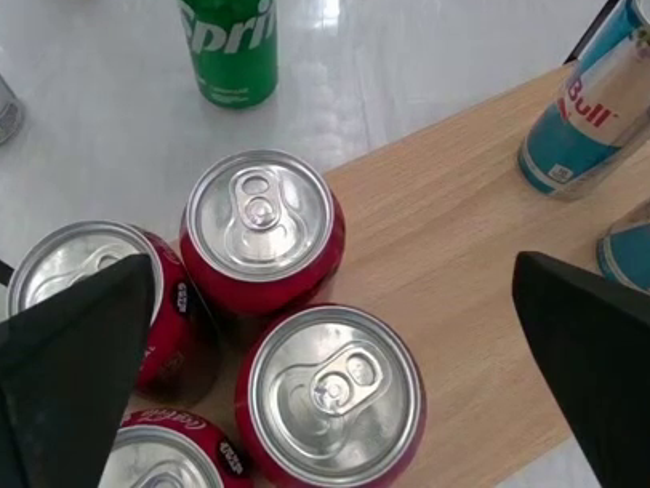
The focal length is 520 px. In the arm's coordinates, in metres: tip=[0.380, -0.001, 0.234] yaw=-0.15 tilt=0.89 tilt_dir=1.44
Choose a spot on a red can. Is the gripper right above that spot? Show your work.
Red can: at (329, 392)
Where the gripper would land: (324, 366)
Error right in the image: about 0.001 m
Error up in the image: about -0.009 m
Image right, in the arm's axes = (cos(yaw), sin(yaw)) = (cos(-0.15), sin(-0.15)) = (0.989, -0.149)
Image up, in the arm's axes = (-sin(yaw), cos(yaw)) = (0.149, 0.989)
Move = error right * image right + error up * image up = 0.001 * (0.989, -0.149) + (-0.009) * (0.149, 0.989) = (0.000, -0.009) m
Goal = tip + move = (0.380, -0.001) + (0.000, -0.009) = (0.380, -0.010) m
Distance to move = sqrt(0.000^2 + (-0.009)^2) = 0.009 m
Lined up (within 0.02 m)? 0.009 < 0.02, so yes
